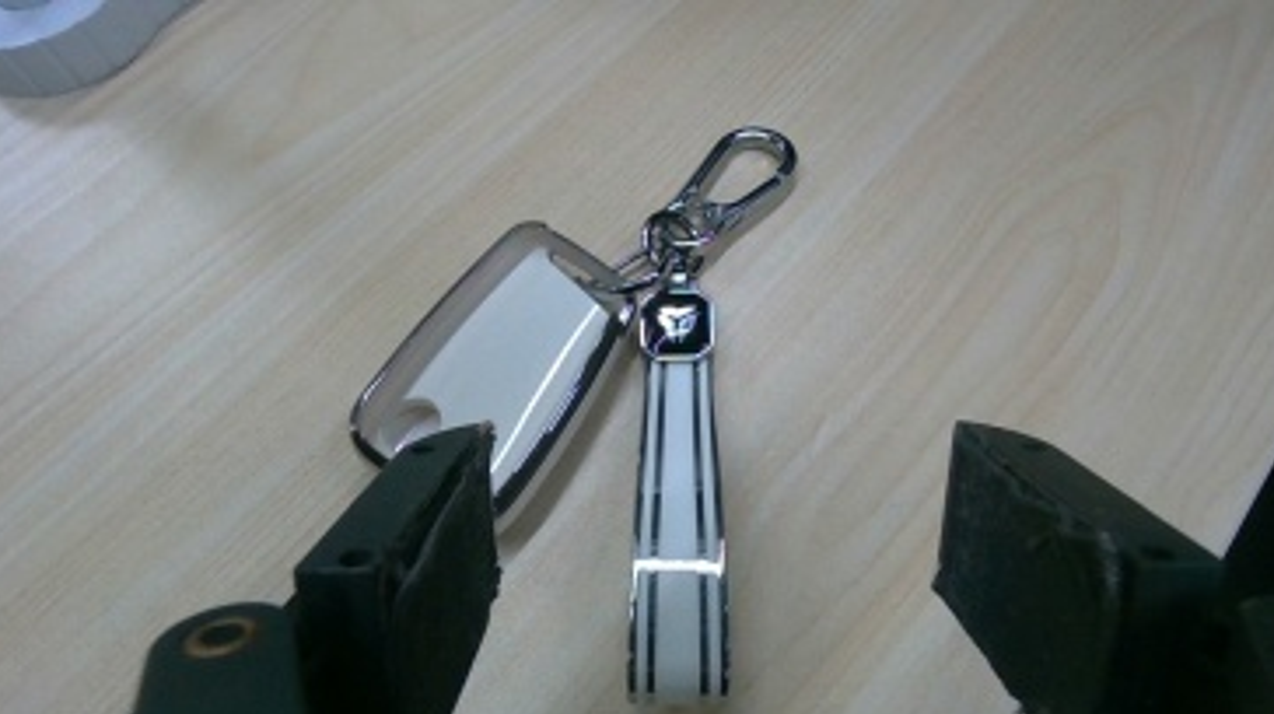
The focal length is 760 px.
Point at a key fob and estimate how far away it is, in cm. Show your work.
Position in the image: (498, 362)
Opposite edges: (424, 319), (572, 418)
Apparent size = sqrt((572 - 424)^2 + (418 - 319)^2) = 178 px
Physical size ≈ 3.8 cm
Distance = focal length * physical size / apparent size = 760 * 3.8 / 178 = 16.2 cm
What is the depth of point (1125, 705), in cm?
6.9
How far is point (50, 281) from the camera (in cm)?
18.7
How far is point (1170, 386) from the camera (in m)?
0.17
